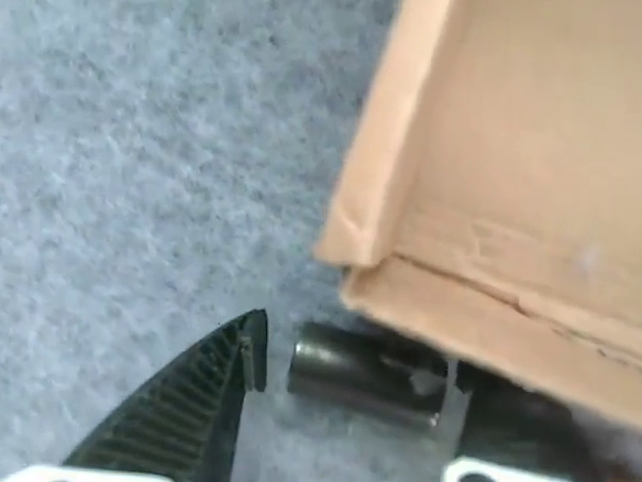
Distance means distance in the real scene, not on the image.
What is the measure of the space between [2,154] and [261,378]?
0.097 meters

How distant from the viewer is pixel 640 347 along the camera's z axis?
0.113 meters

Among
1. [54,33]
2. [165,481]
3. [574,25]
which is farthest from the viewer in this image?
[54,33]

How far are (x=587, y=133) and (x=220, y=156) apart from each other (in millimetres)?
87

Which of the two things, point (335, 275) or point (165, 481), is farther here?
point (335, 275)

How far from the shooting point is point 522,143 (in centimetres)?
11.4

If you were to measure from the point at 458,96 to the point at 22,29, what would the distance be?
0.387ft

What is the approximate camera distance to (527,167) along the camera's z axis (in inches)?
4.50

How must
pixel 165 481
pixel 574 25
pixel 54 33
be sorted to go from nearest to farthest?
1. pixel 165 481
2. pixel 574 25
3. pixel 54 33

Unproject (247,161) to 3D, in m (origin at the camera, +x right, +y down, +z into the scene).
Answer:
(-0.019, -0.020, 0.127)

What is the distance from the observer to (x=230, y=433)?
98mm

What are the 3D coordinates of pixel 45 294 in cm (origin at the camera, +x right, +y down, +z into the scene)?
(-7.7, 1.5, 14.1)

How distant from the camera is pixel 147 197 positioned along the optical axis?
0.133m

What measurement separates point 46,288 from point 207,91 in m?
0.071

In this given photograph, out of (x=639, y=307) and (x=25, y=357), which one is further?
(x=25, y=357)

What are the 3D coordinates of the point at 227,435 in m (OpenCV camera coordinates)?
(-0.018, 0.037, 0.096)

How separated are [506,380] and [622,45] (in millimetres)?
76

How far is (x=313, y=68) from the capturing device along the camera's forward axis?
12.3 cm

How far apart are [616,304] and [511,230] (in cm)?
2.8

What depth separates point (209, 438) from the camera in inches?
3.31

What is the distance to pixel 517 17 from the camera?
0.368 ft

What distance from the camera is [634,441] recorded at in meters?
0.112
